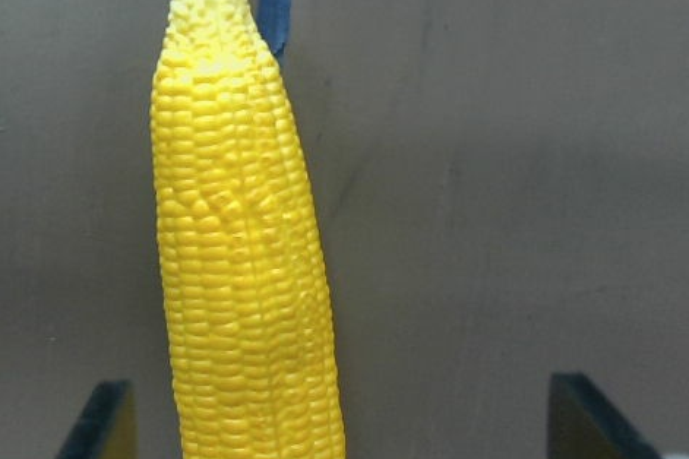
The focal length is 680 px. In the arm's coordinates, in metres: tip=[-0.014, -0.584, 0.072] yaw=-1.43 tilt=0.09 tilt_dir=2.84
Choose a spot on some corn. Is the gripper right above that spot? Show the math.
Corn: at (247, 309)
Going straight down, the gripper lands at: (330, 315)
Error right in the image ≈ -0.023 m
Error up in the image ≈ 0.008 m
Image right, in the arm's axes = (cos(yaw), sin(yaw)) = (cos(-1.43), sin(-1.43)) = (0.140, -0.990)
Image up, in the arm's axes = (-sin(yaw), cos(yaw)) = (0.990, 0.140)
Move = error right × image right + error up × image up = -0.023 × (0.140, -0.990) + 0.008 × (0.990, 0.140) = (0.005, 0.024) m
New position = tip + move = (-0.014, -0.584) + (0.005, 0.024) = (-0.009, -0.560) m
Length of the move = √(0.005² + 0.024²) = 0.025 m
Lined up (within 0.02 m)? 0.025 ≥ 0.02, so no
